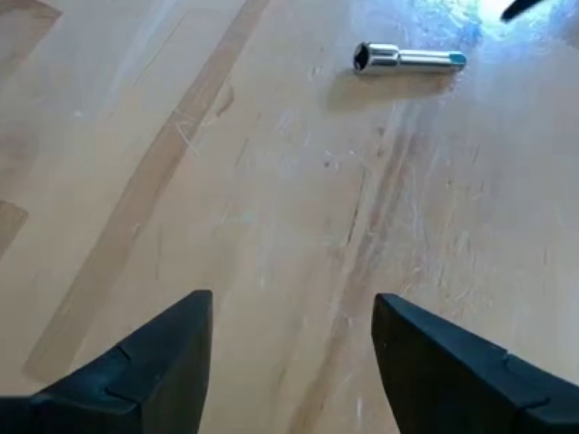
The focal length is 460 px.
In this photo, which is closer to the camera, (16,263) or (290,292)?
(16,263)

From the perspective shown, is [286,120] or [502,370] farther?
[286,120]

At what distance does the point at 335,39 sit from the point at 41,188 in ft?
0.600

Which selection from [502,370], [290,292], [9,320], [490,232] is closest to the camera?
[502,370]

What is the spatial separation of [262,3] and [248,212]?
0.440 feet

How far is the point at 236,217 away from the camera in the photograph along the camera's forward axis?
0.210 meters

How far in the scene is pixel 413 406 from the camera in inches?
3.37

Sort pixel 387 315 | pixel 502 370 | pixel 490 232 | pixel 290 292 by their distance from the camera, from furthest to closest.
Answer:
1. pixel 490 232
2. pixel 290 292
3. pixel 387 315
4. pixel 502 370

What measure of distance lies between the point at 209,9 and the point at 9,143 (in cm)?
13.1

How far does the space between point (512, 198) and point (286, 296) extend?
0.480 ft

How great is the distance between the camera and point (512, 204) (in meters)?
0.266

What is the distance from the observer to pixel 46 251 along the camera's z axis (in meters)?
0.177

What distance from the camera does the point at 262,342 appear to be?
191mm

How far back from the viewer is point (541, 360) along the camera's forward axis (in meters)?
0.231

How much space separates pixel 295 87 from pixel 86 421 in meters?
0.229

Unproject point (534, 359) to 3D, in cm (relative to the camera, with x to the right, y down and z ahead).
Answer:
(11.6, 6.8, 23.0)

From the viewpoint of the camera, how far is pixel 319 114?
0.817ft

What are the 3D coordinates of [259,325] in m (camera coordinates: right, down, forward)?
(-0.013, 0.046, 0.193)

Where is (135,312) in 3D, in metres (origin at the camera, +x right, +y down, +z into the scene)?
(-0.062, 0.039, 0.179)

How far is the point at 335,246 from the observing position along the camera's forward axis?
22.0 centimetres

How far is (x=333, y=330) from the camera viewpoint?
0.667 ft

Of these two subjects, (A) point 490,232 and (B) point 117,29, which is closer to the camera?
(B) point 117,29

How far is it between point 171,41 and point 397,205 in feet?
0.474
